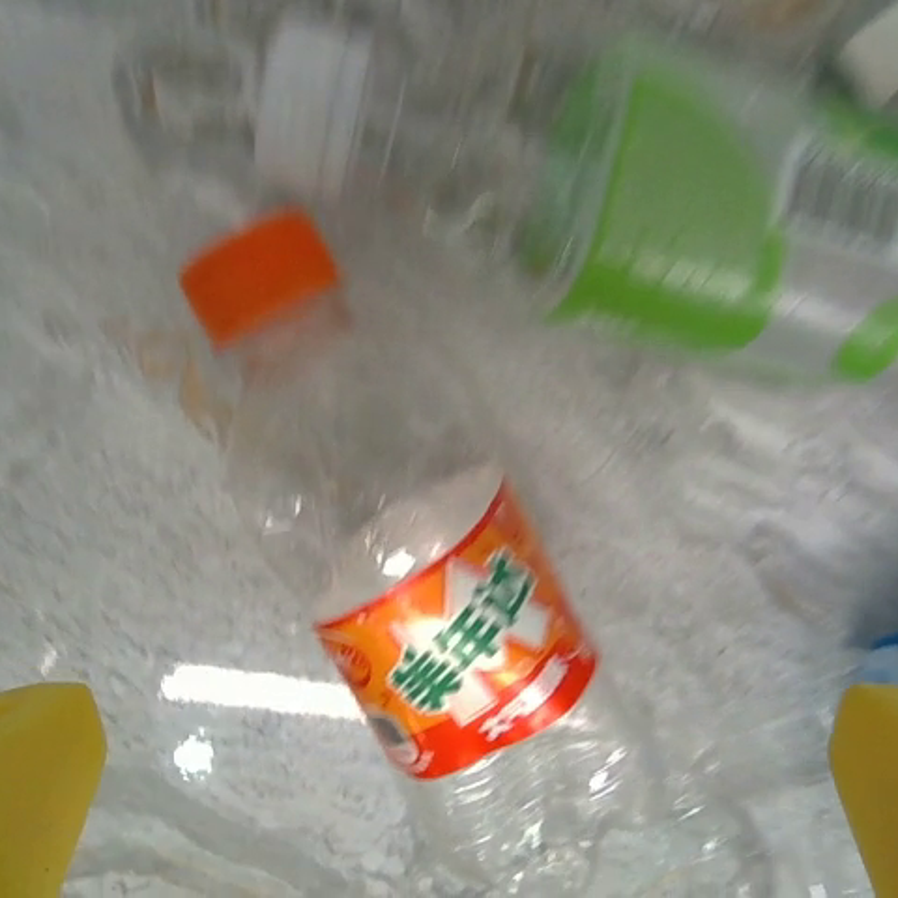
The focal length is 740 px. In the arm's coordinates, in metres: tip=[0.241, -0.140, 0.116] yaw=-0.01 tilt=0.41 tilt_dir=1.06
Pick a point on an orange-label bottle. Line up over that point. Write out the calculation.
Orange-label bottle: pixel (455, 655)
Where the gripper would land: (417, 620)
Error right in the picture ~ 0.007 m
Error up in the picture ~ -0.008 m
Picture right, in the arm's axes = (cos(yaw), sin(yaw)) = (cos(-0.01), sin(-0.01)) = (1.000, -0.010)
Picture up, in the arm's axes = (-sin(yaw), cos(yaw)) = (0.010, 1.000)
Move = error right * picture right + error up * picture up = 0.007 * (1.000, -0.010) + (-0.008) * (0.010, 1.000) = (0.007, -0.008) m
New position = tip + move = (0.241, -0.140) + (0.007, -0.008) = (0.248, -0.148) m
Length of the move = sqrt(0.007**2 + (-0.008)**2) = 0.011 m
Lined up before moving (within 0.02 m)? 0.011 < 0.02, so yes
